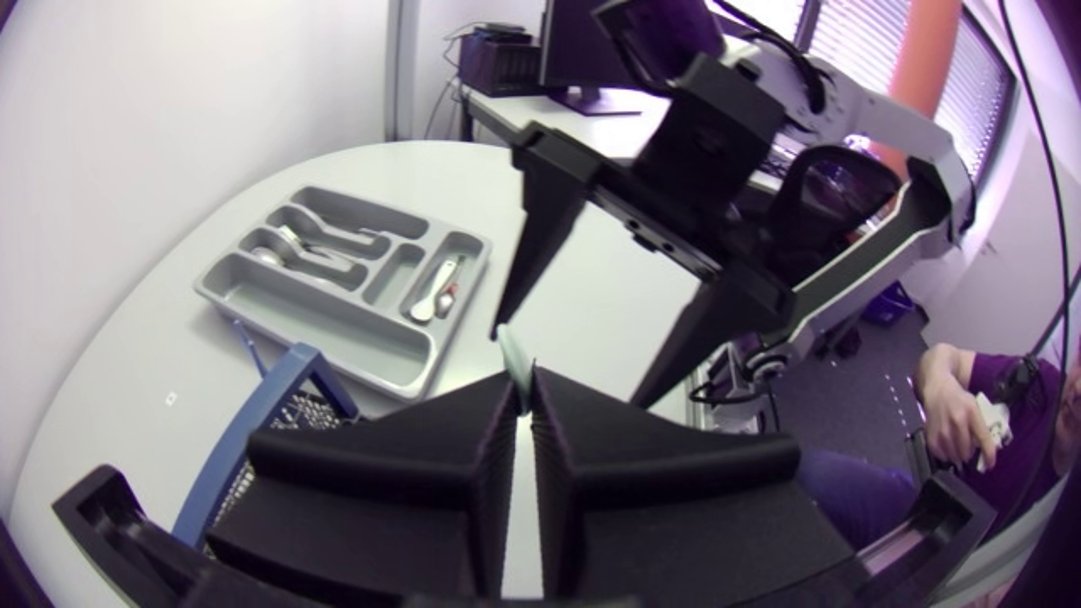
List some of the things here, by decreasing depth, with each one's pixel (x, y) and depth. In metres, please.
1. black office chair: [826, 193], 1.215 m
2. black box: [488, 66], 1.143 m
3. white desk: [619, 137], 1.109 m
4. black computer monitor: [578, 59], 1.079 m
5. gray cutlery tray: [340, 274], 0.488 m
6. white plastic spoon: [423, 311], 0.474 m
7. blue wire basket: [299, 372], 0.174 m

